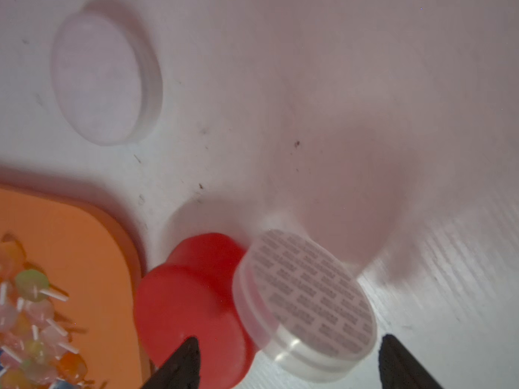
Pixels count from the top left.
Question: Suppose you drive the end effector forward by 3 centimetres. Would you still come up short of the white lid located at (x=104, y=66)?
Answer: Yep.

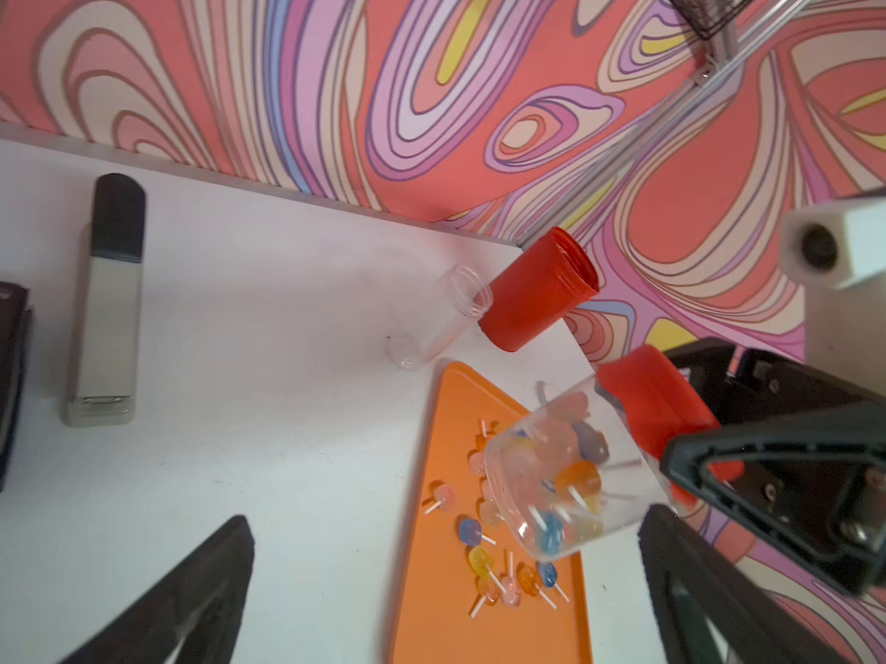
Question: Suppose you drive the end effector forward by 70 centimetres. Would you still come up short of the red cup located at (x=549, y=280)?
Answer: Nope.

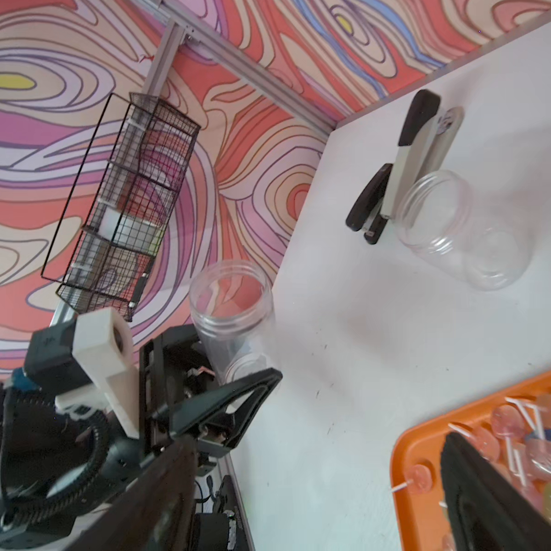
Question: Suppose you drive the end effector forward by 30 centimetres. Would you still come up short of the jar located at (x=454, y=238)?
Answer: Nope.

